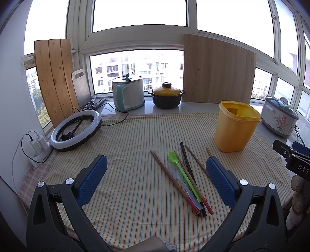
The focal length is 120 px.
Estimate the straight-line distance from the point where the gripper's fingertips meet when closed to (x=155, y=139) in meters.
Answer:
0.280

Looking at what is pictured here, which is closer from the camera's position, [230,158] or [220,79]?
[230,158]

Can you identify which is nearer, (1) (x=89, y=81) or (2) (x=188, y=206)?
(2) (x=188, y=206)

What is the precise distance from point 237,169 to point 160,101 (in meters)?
0.458

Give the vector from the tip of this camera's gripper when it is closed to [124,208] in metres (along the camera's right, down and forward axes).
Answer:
(-0.067, 0.152, 0.074)

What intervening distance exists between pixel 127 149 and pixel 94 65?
2.137 ft

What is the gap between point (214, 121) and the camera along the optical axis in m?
0.505

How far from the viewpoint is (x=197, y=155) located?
1.114 feet

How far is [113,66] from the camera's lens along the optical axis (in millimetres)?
689

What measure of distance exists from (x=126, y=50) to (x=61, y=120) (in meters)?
0.542

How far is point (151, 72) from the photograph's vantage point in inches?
28.55

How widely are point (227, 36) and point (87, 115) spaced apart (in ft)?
3.270

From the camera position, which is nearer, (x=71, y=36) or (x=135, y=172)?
(x=135, y=172)

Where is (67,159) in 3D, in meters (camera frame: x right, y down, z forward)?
(-0.284, 0.120, 0.300)

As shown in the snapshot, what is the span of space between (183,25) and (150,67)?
34.9 cm

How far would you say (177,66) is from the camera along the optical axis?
0.701m

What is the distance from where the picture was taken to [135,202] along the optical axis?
0.724 ft

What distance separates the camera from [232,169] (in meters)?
0.281

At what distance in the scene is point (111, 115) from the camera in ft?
1.820

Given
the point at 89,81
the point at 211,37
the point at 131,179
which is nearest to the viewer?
the point at 131,179

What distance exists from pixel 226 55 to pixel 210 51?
11.0 centimetres

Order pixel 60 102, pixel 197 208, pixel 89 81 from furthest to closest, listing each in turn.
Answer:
pixel 89 81 > pixel 60 102 > pixel 197 208

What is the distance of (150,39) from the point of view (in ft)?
1.810

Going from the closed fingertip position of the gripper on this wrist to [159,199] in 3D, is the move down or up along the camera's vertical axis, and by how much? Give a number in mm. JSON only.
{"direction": "down", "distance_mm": 137}

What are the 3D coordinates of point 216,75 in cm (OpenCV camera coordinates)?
(37.3, -28.4, 61.5)

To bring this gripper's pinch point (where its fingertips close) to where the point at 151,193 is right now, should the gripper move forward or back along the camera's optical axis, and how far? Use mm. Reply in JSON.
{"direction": "forward", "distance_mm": 113}

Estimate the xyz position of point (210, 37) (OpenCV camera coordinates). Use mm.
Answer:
(320, -486, 506)
